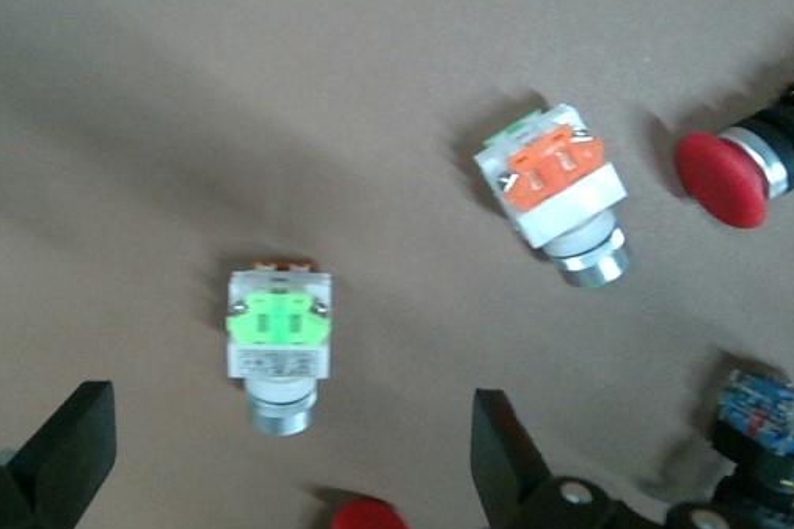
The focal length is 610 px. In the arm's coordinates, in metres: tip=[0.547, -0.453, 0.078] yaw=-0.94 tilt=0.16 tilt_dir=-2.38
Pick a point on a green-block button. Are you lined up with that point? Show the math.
Green-block button: at (278, 336)
Spot straight below the gripper: (300, 332)
Error right in the picture ≈ -0.008 m
Error up in the picture ≈ -0.002 m
Picture right, in the arm's axes = (cos(yaw), sin(yaw)) = (cos(-0.94), sin(-0.94)) = (0.590, -0.808)
Picture up, in the arm's axes = (-sin(yaw), cos(yaw)) = (0.808, 0.590)
Move = error right × picture right + error up × picture up = -0.008 × (0.590, -0.808) + (-0.002) × (0.808, 0.590) = (-0.006, 0.005) m
Target = tip + move = (0.547, -0.453) + (-0.006, 0.005) = (0.541, -0.448) m
Distance to move = √((-0.006)² + 0.005²) = 0.008 m
Lined up (within 0.02 m)? 0.008 < 0.02, so yes
